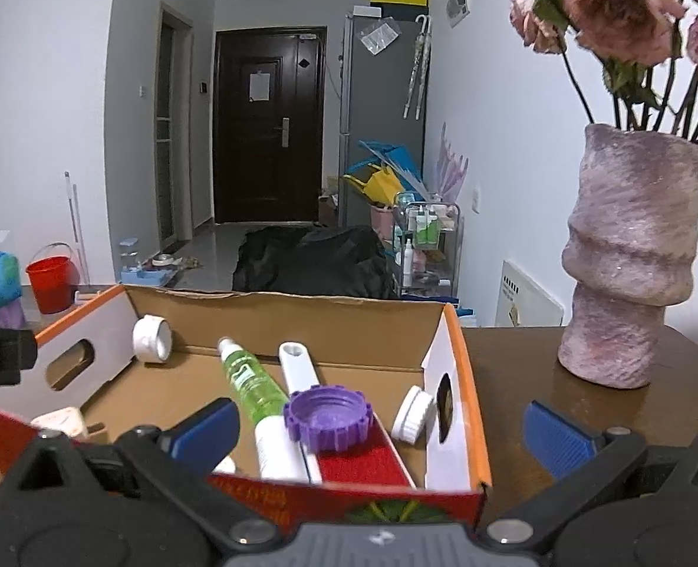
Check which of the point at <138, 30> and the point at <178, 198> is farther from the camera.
point at <178, 198>
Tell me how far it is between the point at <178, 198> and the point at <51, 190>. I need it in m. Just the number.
1.46
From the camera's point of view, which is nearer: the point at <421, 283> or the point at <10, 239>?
point at <421, 283>
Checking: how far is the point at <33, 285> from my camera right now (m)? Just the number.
2.24
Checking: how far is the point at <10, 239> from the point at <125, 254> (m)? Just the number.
0.93
